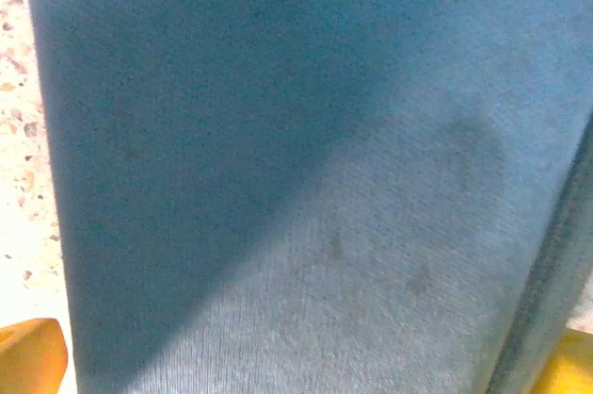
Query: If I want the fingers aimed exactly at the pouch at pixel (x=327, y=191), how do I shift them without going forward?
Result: right by 0.9 cm; up by 3.9 cm
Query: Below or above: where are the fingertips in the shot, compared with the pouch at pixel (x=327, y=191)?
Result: below
